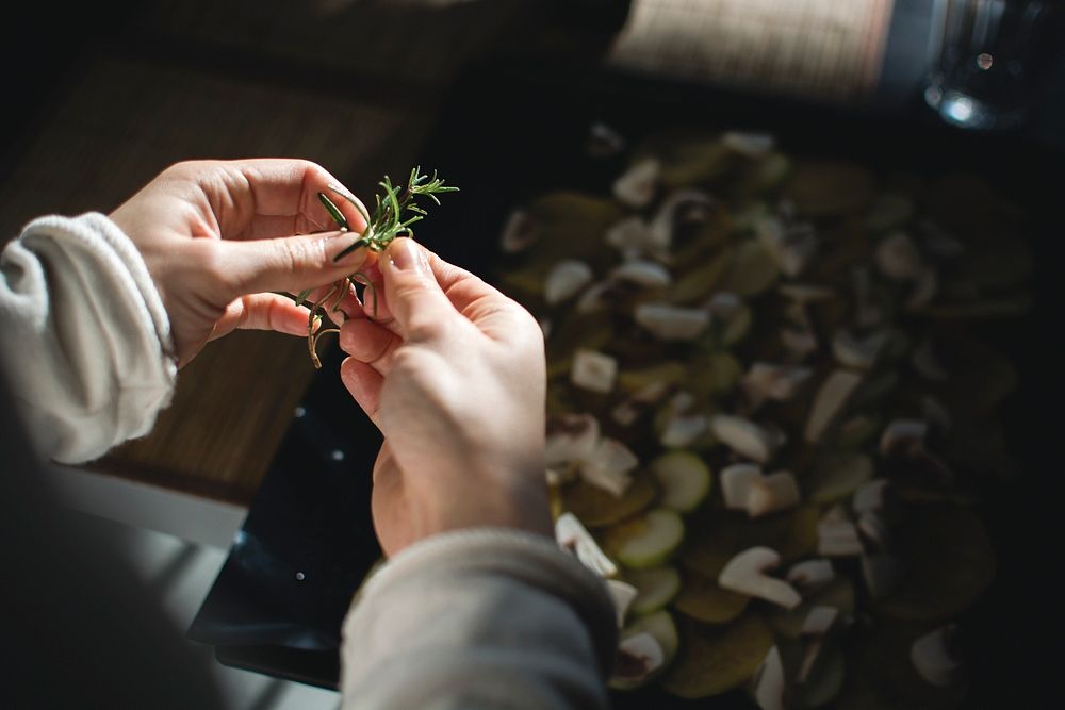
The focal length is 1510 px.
Operator: Need the farther of the mushroom slice at (x=757, y=578) and the rosemary sprig from the camera.
Robot: the mushroom slice
Operator: Need the farther of the spot at pixel (x=54, y=439) and the sliced potato at (x=718, y=657) from the camera.
Robot: the sliced potato at (x=718, y=657)
Operator: Need the farther of the spot at pixel (x=763, y=413) and the spot at pixel (x=97, y=266) from the camera.
Robot: the spot at pixel (x=763, y=413)
Operator: Please estimate how far the rosemary sprig at (x=370, y=238) lies from the spot at pixel (x=54, y=439). [cm]
Robot: 14.5 centimetres
